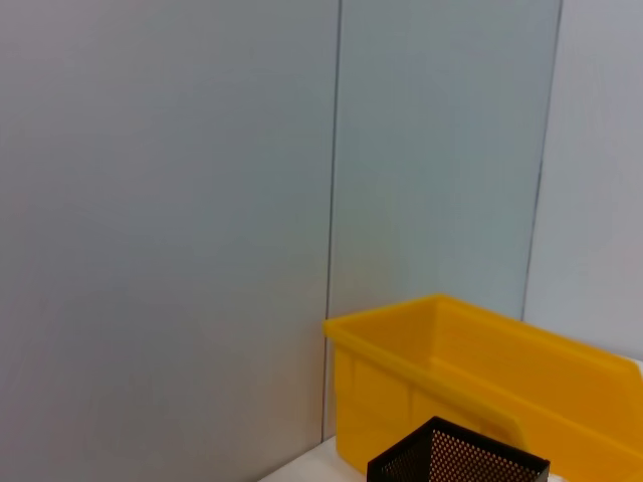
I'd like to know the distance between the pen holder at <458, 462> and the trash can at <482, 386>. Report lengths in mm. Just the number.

177

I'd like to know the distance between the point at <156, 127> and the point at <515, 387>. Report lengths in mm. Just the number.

353

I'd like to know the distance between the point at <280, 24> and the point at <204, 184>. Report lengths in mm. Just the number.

125

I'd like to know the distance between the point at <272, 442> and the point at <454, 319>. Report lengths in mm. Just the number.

194

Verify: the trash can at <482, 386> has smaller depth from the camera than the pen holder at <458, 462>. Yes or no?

No.

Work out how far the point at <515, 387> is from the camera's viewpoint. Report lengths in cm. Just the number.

51.2

